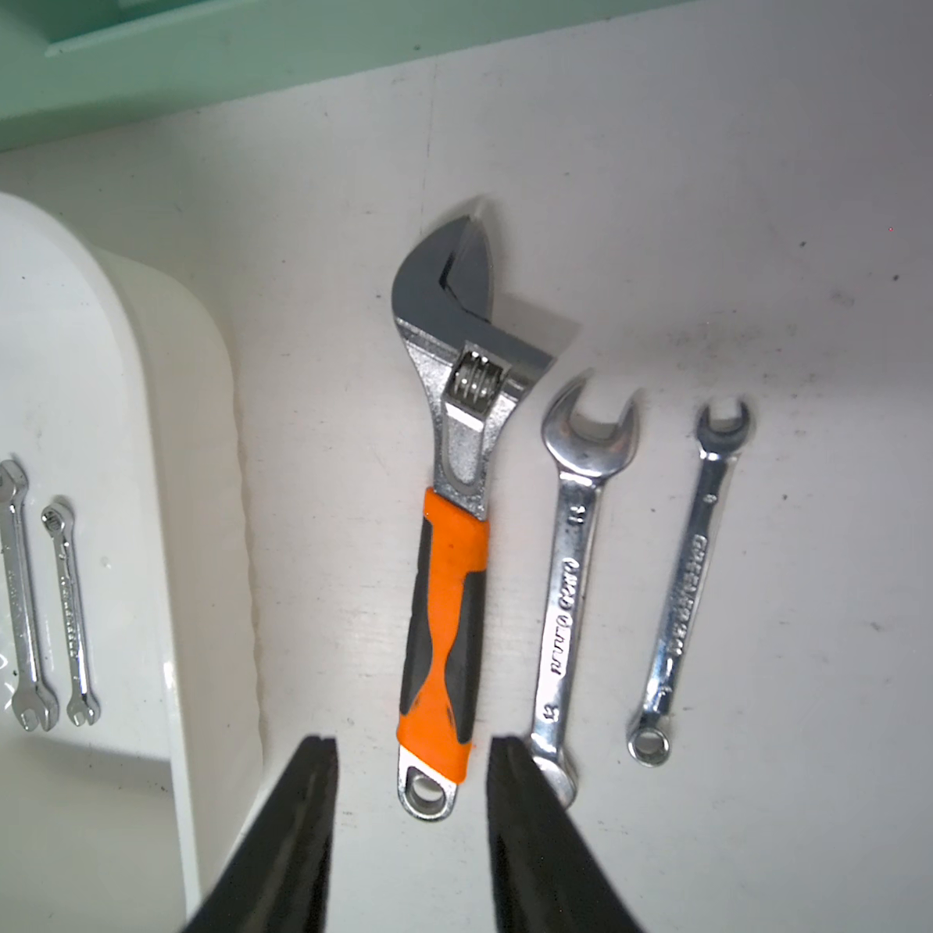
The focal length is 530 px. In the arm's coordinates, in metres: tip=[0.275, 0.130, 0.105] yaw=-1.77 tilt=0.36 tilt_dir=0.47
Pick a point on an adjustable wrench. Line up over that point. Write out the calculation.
Adjustable wrench: at (445, 584)
Going straight down, the gripper lands at: (460, 579)
Offset right in the picture ≈ -0.006 m
Offset up in the picture ≈ -0.002 m
Picture right, in the arm's axes = (cos(yaw), sin(yaw)) = (cos(-1.77), sin(-1.77)) = (-0.198, -0.980)
Picture up, in the arm's axes = (-sin(yaw), cos(yaw)) = (0.980, -0.198)
Move = offset right * picture right + offset up * picture up = -0.006 * (-0.198, -0.980) + (-0.002) * (0.980, -0.198) = (-0.001, 0.006) m
New position = tip + move = (0.275, 0.130) + (-0.001, 0.006) = (0.274, 0.136) m
Distance to move = sqrt((-0.001)^2 + 0.006^2) = 0.006 m
Lined up before the move (within 0.02 m)? 0.006 < 0.02, so yes
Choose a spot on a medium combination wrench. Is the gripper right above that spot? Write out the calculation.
Medium combination wrench: at (568, 567)
Going straight down, the gripper lands at: (460, 579)
Offset right in the picture ≈ 0.035 m
Offset up in the picture ≈ 0.003 m
Picture right, in the arm's axes = (cos(yaw), sin(yaw)) = (cos(-1.77), sin(-1.77)) = (-0.198, -0.980)
Picture up, in the arm's axes = (-sin(yaw), cos(yaw)) = (0.980, -0.198)
Move = offset right * picture right + offset up * picture up = 0.035 * (-0.198, -0.980) + 0.003 * (0.980, -0.198) = (-0.004, -0.035) m
New position = tip + move = (0.275, 0.130) + (-0.004, -0.035) = (0.271, 0.095) m
Distance to move = sqrt((-0.004)^2 + (-0.035)^2) = 0.035 m
Lined up (within 0.02 m)? 0.035 >= 0.02, so no
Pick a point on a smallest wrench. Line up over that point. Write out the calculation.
Smallest wrench: at (71, 616)
Going straight down, the gripper lands at: (460, 579)
Offset right in the picture ≈ -0.174 m
Offset up in the picture ≈ -0.036 m
Picture right, in the arm's axes = (cos(yaw), sin(yaw)) = (cos(-1.77), sin(-1.77)) = (-0.198, -0.980)
Picture up, in the arm's axes = (-sin(yaw), cos(yaw)) = (0.980, -0.198)
Move = offset right * picture right + offset up * picture up = -0.174 * (-0.198, -0.980) + (-0.036) * (0.980, -0.198) = (-0.001, 0.178) m
New position = tip + move = (0.275, 0.130) + (-0.001, 0.178) = (0.274, 0.308) m
Distance to move = sqrt((-0.001)^2 + 0.178^2) = 0.178 m
Lined up before the move (within 0.02 m)? 0.178 >= 0.02, so no
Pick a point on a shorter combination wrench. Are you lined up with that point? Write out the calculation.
Shorter combination wrench: at (691, 584)
Going straight down, the gripper lands at: (460, 579)
Offset right in the picture ≈ 0.073 m
Offset up in the picture ≈ 0.001 m
Picture right, in the arm's axes = (cos(yaw), sin(yaw)) = (cos(-1.77), sin(-1.77)) = (-0.198, -0.980)
Picture up, in the arm's axes = (-sin(yaw), cos(yaw)) = (0.980, -0.198)
Move = offset right * picture right + offset up * picture up = 0.073 * (-0.198, -0.980) + 0.001 * (0.980, -0.198) = (-0.013, -0.072) m
New position = tip + move = (0.275, 0.130) + (-0.013, -0.072) = (0.262, 0.058) m
Distance to move = sqrt((-0.013)^2 + (-0.072)^2) = 0.073 m
Lined up (within 0.02 m)? 0.073 >= 0.02, so no
